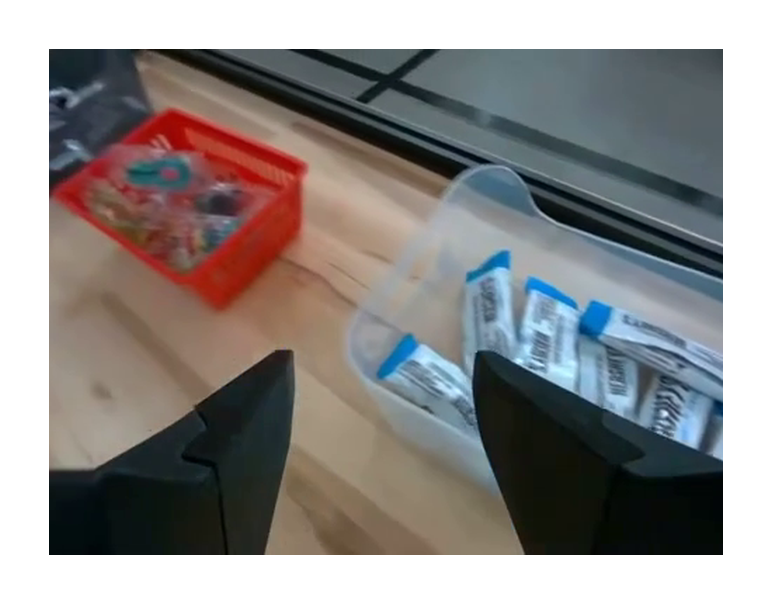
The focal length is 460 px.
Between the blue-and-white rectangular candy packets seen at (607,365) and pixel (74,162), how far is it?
45.3 centimetres
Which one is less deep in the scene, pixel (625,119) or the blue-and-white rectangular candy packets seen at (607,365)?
The blue-and-white rectangular candy packets seen at (607,365)
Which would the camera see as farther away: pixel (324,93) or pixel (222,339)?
Pixel (324,93)
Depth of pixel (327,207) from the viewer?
35.0 centimetres
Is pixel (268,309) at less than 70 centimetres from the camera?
Yes
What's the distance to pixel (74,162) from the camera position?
39.4 centimetres
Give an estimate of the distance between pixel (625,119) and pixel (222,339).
178.7 centimetres
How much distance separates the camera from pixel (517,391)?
8.8 centimetres
